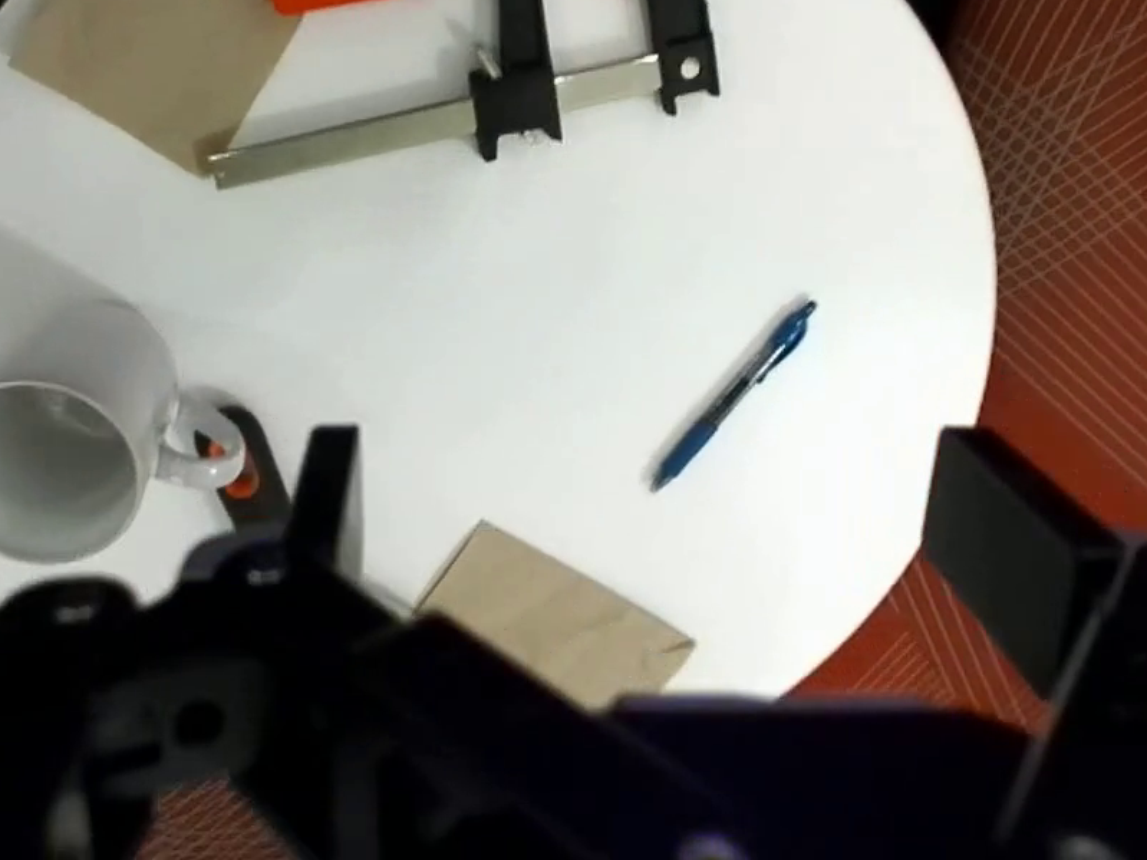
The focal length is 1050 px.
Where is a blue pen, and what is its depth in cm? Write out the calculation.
Pixel: (788, 333)
Edges: (652, 482), (815, 305)
Apparent size = √((815 - 652)² + (482 - 305)²) = 241 px
Real size ≈ 13.8 cm
Depth = focal length × real size / apparent size = 1050 × 13.8 / 241 = 60.1 cm
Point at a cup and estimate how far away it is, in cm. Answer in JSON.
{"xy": [81, 467], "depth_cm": 54.4}
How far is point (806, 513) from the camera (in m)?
0.644
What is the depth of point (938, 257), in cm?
58.6
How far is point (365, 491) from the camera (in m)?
0.613
